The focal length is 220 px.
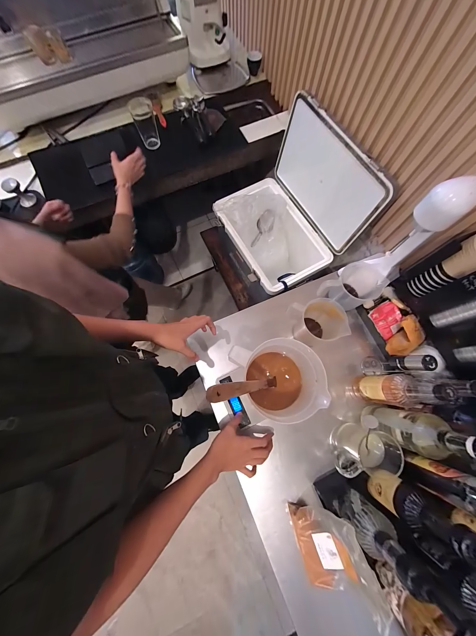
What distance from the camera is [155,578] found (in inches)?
46.72

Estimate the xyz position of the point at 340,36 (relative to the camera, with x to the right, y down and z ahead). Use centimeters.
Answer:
(28.3, -77.8, 61.7)

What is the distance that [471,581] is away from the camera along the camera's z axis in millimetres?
362

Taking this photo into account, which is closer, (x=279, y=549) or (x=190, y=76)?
(x=279, y=549)

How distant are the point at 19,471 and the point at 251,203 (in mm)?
895

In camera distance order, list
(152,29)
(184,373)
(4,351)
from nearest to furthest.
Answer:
(4,351)
(152,29)
(184,373)

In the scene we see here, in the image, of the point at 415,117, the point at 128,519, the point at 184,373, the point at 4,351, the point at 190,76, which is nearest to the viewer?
the point at 4,351

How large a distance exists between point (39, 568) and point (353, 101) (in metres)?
1.073

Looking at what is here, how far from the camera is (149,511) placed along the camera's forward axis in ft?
1.312

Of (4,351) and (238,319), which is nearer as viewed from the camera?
(4,351)

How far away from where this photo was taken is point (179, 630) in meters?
1.084

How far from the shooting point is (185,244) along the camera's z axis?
63.32 inches

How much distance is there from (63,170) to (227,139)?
2.056ft

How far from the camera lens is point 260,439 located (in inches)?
22.66

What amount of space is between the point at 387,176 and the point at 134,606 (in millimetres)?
2157

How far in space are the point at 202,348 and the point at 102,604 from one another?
1.654 ft

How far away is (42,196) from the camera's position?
0.792 metres

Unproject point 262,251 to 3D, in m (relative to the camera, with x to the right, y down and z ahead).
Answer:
(0.104, -0.281, 0.945)

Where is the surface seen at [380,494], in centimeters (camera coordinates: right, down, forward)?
(32.6, 40.3, 51.0)

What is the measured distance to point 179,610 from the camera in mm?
1120

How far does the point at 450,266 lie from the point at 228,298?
1.281 meters

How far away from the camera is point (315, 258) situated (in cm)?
114.6

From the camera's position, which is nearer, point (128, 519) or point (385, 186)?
point (128, 519)
